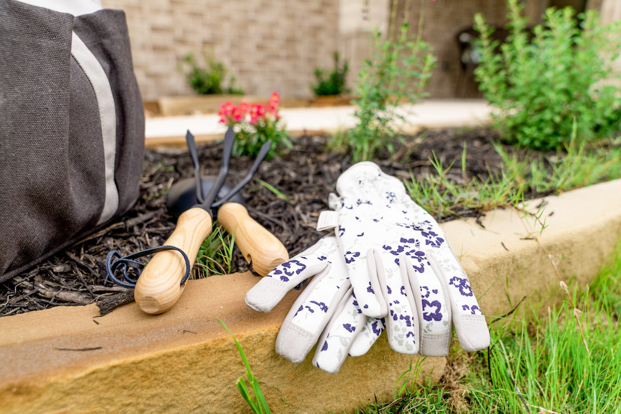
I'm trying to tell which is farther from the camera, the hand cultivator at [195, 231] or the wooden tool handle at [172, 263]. the hand cultivator
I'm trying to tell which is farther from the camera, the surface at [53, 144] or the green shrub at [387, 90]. the green shrub at [387, 90]
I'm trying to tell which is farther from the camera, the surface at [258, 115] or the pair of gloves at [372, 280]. the surface at [258, 115]
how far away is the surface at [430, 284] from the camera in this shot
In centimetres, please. 44.8 centimetres
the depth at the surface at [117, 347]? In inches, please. 14.8 inches
